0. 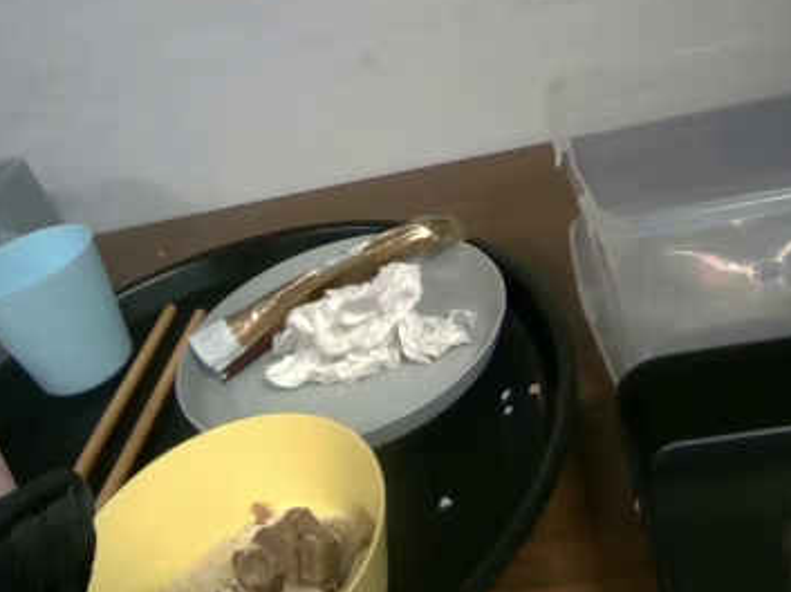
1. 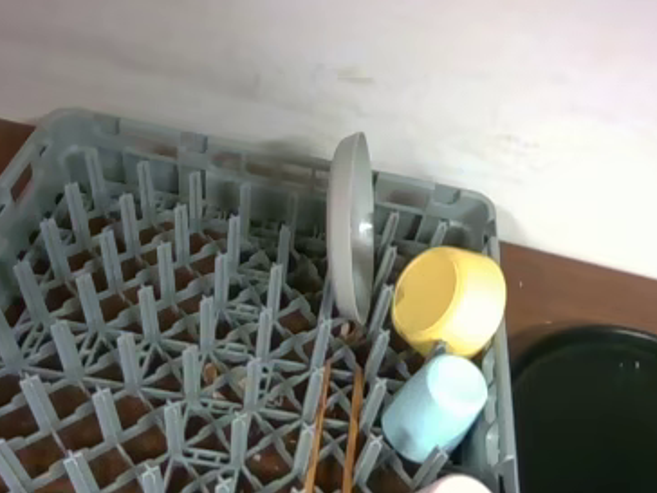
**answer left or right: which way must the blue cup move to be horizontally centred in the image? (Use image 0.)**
Right

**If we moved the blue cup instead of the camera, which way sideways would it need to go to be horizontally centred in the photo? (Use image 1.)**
Left

